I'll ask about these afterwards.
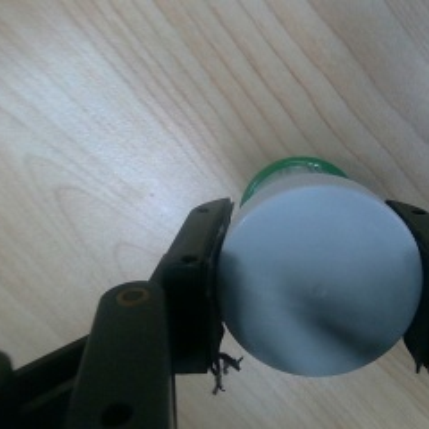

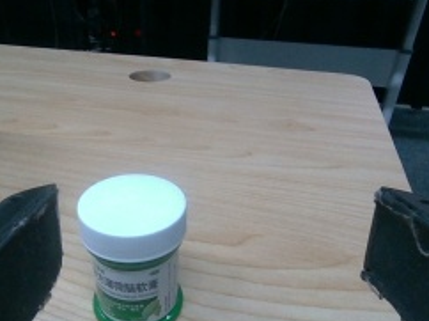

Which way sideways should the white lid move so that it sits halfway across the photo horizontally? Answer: right
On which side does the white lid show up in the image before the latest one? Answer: right
